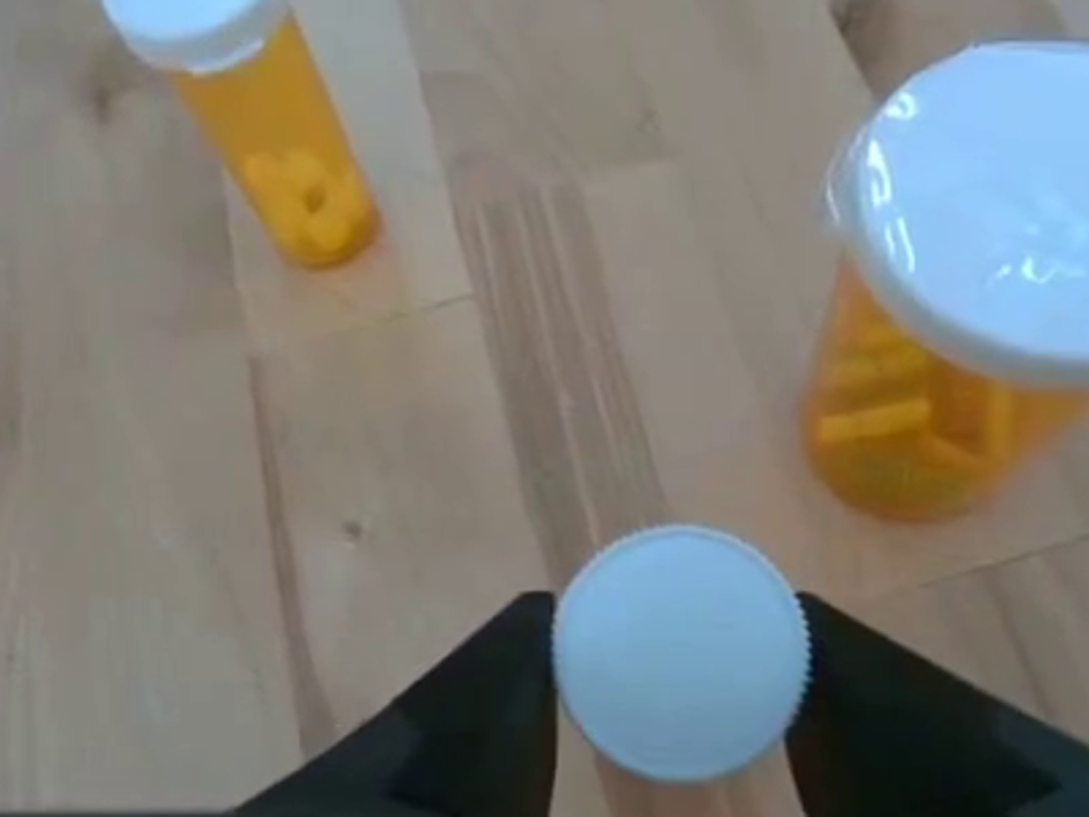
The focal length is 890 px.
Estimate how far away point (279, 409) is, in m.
0.171
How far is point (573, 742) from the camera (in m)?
0.145
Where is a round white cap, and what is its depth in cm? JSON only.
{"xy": [191, 25], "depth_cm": 12.6}
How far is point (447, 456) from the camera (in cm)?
16.5
